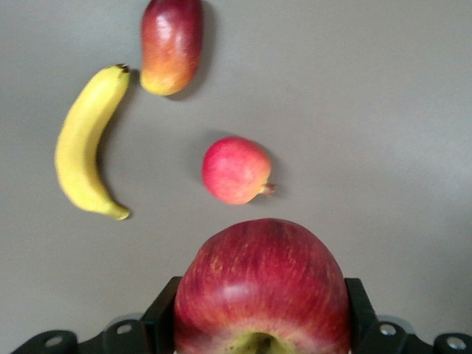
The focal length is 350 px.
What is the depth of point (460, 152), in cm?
42.9
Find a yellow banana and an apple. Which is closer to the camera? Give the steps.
Yellow banana: at (90, 115), depth ≈ 39.9 cm
Apple: at (261, 307), depth ≈ 11.8 cm
Comparison: 11.8 < 39.9
Answer: apple
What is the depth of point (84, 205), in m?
0.422
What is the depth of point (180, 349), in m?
0.127
